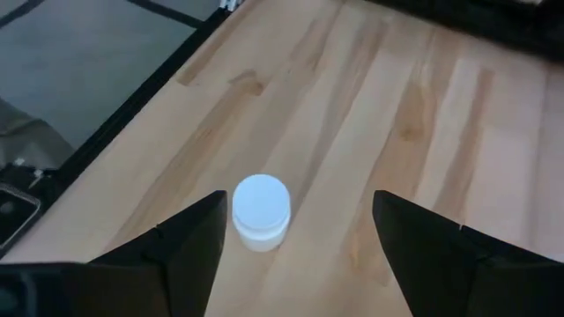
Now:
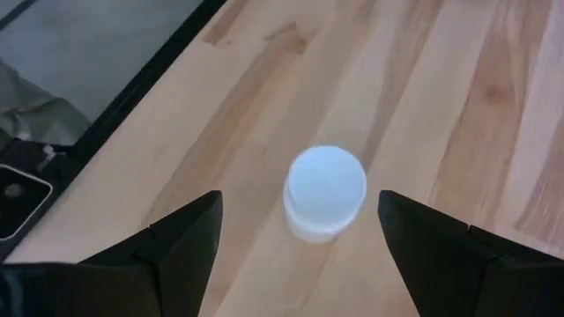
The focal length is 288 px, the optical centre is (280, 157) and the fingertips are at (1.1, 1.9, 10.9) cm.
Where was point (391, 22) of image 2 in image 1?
[333, 72]
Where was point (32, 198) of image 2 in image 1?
[21, 214]
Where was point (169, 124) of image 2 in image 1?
[145, 152]
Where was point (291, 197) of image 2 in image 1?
[236, 215]
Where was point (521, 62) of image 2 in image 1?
[431, 106]
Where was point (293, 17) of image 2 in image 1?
[253, 66]
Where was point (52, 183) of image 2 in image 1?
[38, 202]
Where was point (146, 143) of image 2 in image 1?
[124, 168]
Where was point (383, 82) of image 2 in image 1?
[324, 121]
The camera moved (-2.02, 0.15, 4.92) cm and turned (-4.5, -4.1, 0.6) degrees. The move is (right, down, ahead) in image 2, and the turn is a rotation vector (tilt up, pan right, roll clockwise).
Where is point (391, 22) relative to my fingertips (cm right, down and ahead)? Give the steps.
Same point in image 1: (333, 72)
Lens distortion: small
With the camera's turn undone = (333, 72) rotated by (4.5, 4.1, -0.6) degrees = (355, 44)
Shift in x = 355 − 391 = -36 px
Pixels from centre = 355 − 280 = 75 px
Depth = (focal length × move right − pixels from centre × move ahead) / shift = (288 × (-2.02) − 75 × 4.92) / (-36) = (-581.76 − 369) / (-36) = -950.76 / (-36) = 26.4 cm
Right of the camera ≈ 10.3 cm
Down from the camera ≈ -12.5 cm
From the fingertips = (right, down, depth) − fingertips = (10.3, -12.5, 26.4) − (1.1, 1.9, 10.9) = (9.2, -14.4, 15.5) cm
Would the fingertips close on that exact spot? no
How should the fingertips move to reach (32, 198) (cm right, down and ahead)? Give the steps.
Same point in image 1: (21, 214)
Lens distortion: small
With the camera's turn undone = (21, 214) rotated by (4.5, 4.1, -0.6) degrees = (59, 191)
Shift in x = 59 − 32 = 27 px
Pixels from centre = 59 − 280 = -221 px
Depth = (focal length × move right − pixels from centre × move ahead) / shift = (288 × (-2.02) − (-221) × 4.92) / 27 = (-581.76 − (-1087.32)) / 27 = 505.56 / 27 = 18.7 cm
Right of the camera ≈ -16.4 cm
Down from the camera ≈ 2.7 cm
From the fingertips = (right, down, depth) − fingertips = (-16.4, 2.7, 18.7) − (1.1, 1.9, 10.9) = (-17.5, 0.8, 7.8) cm
Would the fingertips close on that exact spot? no
